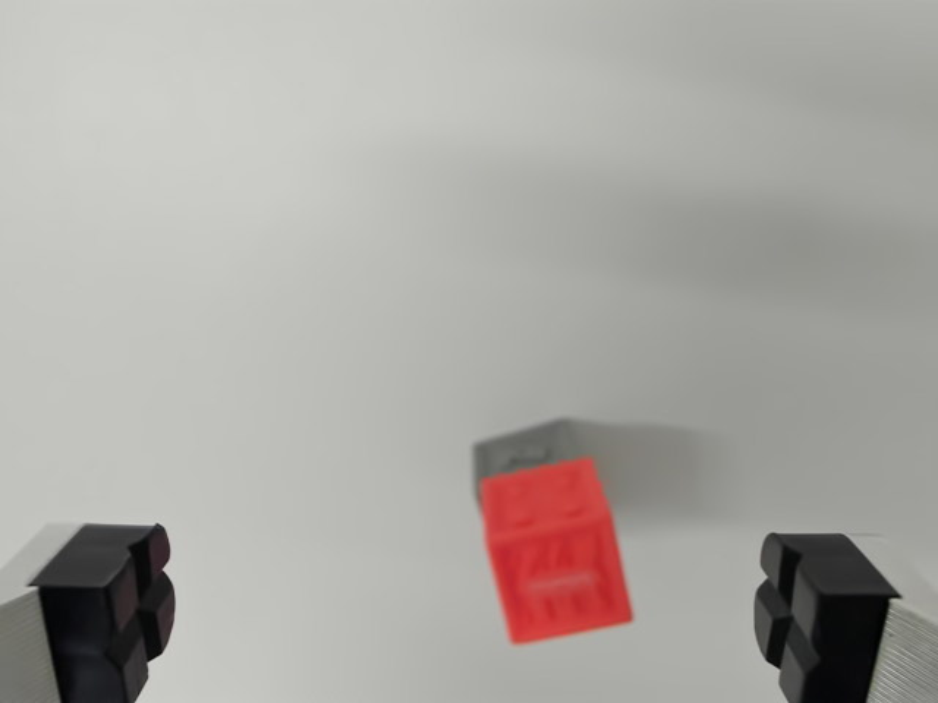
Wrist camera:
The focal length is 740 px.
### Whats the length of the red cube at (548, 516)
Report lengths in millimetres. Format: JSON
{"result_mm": 75}

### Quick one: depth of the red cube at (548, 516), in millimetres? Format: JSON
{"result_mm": 318}

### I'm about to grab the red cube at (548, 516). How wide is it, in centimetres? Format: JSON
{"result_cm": 5.3}

